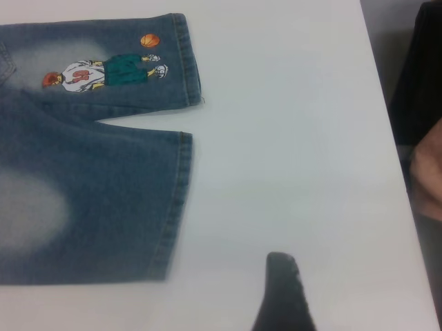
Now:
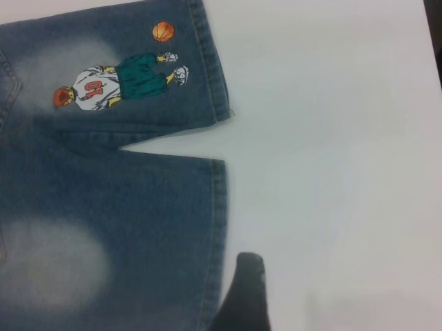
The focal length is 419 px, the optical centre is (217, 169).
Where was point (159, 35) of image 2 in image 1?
[146, 42]
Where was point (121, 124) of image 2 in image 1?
[101, 102]
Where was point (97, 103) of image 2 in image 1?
[81, 86]
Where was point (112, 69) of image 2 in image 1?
[100, 63]
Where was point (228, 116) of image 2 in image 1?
[199, 102]
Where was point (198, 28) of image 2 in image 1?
[180, 39]
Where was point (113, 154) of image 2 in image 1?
[89, 124]
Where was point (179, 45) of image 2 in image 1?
[162, 50]
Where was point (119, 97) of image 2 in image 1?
[102, 83]
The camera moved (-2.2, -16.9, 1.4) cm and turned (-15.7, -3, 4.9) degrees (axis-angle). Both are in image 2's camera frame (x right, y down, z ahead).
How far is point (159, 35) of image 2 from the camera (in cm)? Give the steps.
Match in image 1: (146, 42)
Lens distortion: small
With the camera's turn undone = (146, 42) rotated by (15.7, 3, -4.9) degrees = (143, -90)
Disparity in y = -90 − 35 = -125 px
Pixels from centre = -90 − 169 = -259 px
Depth = (focal length × move down − pixels from centre × move ahead) ÷ disparity = (419 × (-16.9) − (-259) × 1.4) ÷ (-125) = (-7081.1 − (-362.6)) ÷ (-125) = -6718.5 ÷ (-125) = 53.7 cm
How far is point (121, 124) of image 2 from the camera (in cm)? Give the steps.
Match in image 1: (101, 102)
Lens distortion: small
With the camera's turn undone = (101, 102) rotated by (15.7, 3, -4.9) degrees = (105, -12)
Disparity in y = -12 − 124 = -136 px
Pixels from centre = -12 − 169 = -181 px
Depth = (focal length × move down − pixels from centre × move ahead) ÷ disparity = (419 × (-16.9) − (-181) × 1.4) ÷ (-136) = (-7081.1 − (-253.4)) ÷ (-136) = -6827.7 ÷ (-136) = 50.2 cm
